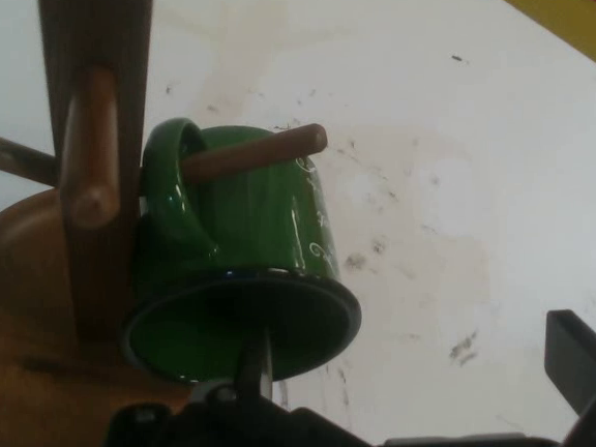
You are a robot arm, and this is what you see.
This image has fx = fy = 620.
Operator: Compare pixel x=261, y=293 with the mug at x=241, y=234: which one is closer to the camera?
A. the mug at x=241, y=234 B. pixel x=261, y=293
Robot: A
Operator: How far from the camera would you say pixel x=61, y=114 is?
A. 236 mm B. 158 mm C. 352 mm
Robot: B
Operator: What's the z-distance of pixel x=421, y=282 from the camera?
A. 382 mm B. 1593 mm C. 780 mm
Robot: A
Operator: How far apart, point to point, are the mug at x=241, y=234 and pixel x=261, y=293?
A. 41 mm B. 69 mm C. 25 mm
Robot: B
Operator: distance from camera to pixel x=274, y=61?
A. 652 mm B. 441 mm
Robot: B
